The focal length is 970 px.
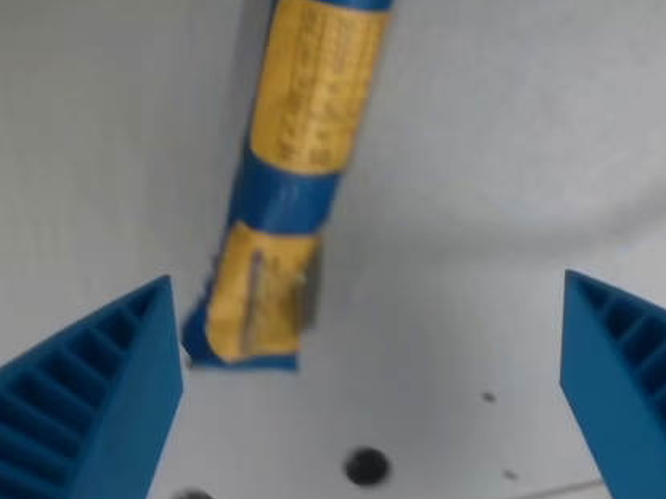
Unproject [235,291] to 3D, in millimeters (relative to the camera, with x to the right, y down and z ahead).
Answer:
(-31, 13, 311)

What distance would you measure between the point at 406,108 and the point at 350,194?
35 mm

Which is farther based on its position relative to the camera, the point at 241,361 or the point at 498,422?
the point at 498,422

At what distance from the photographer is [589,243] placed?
0.337 meters

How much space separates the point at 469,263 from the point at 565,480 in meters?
0.103

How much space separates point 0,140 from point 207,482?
150 millimetres

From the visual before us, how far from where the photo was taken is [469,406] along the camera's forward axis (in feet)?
1.195

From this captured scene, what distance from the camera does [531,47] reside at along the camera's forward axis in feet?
1.019

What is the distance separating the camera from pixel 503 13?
0.307 meters

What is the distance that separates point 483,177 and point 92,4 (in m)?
0.136

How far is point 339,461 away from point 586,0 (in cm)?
19.1

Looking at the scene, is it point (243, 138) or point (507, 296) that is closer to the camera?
point (243, 138)

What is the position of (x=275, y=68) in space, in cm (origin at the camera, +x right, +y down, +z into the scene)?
(-1.7, -5.2, 28.4)

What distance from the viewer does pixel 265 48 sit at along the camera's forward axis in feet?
0.960

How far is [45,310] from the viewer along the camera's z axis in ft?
1.149

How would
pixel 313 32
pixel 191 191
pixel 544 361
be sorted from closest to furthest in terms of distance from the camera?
pixel 313 32 < pixel 191 191 < pixel 544 361

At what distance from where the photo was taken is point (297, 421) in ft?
1.208

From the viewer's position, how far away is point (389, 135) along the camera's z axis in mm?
323

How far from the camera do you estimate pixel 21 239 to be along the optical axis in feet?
1.114

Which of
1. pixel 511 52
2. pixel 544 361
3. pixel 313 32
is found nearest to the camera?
pixel 313 32

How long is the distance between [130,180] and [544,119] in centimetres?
13.9

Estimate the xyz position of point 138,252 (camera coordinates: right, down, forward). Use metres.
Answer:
(-0.067, 0.001, 0.341)
